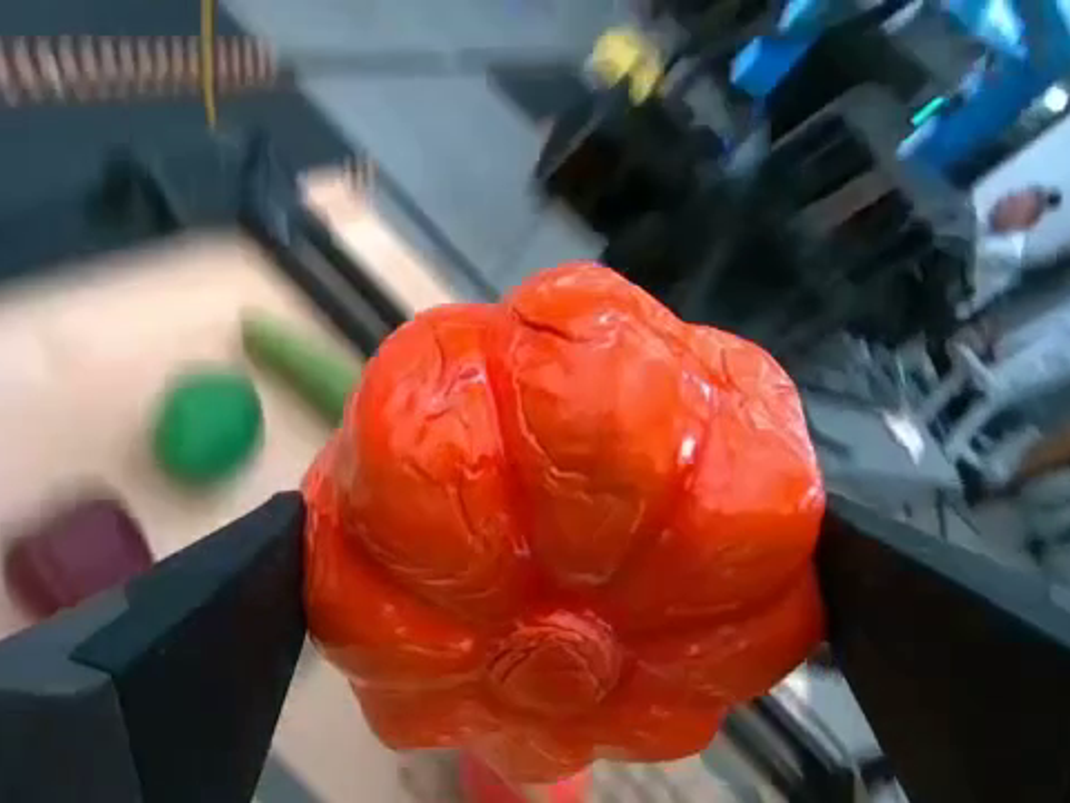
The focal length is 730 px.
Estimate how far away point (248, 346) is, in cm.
55.5
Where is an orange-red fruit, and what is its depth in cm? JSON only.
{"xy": [567, 518], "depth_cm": 8.0}
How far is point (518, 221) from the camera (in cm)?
299.6
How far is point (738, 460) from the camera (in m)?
0.083
